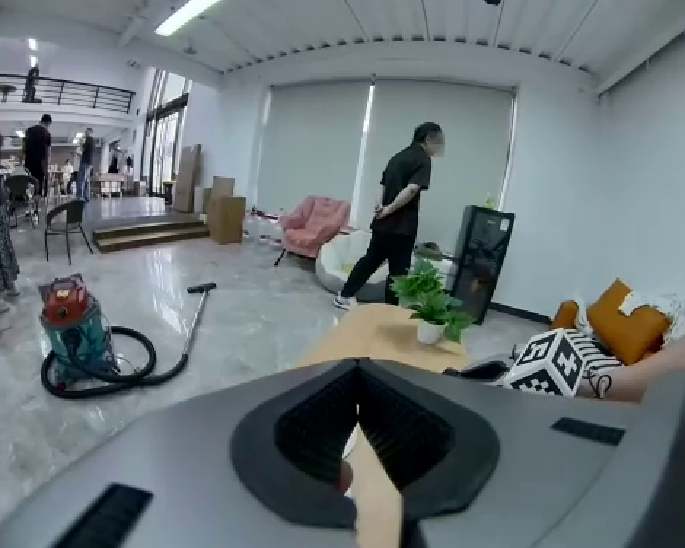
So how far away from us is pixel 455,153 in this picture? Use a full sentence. The camera sees pixel 455,153 at a depth of 2123 millimetres.
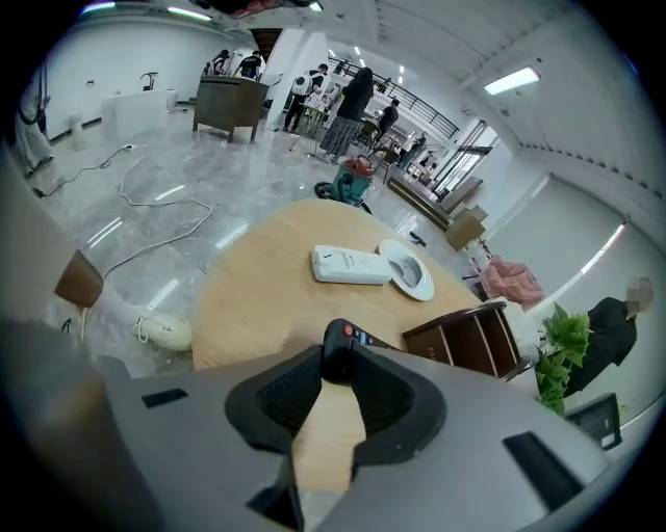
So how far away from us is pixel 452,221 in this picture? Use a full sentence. The camera sees pixel 452,221 at a depth of 3350 millimetres.
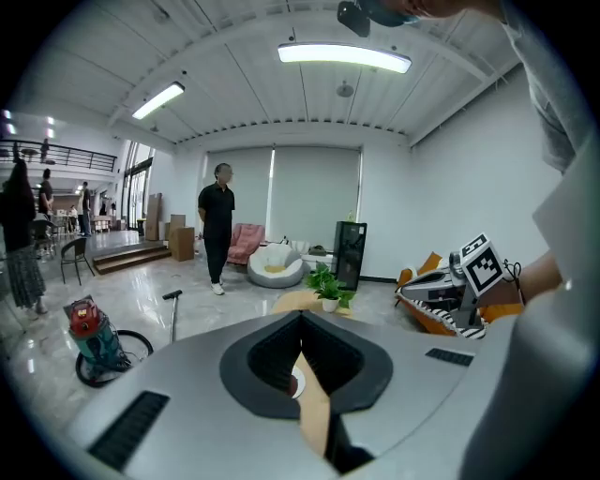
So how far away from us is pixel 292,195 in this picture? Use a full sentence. The camera sees pixel 292,195 at a depth of 2717 millimetres.
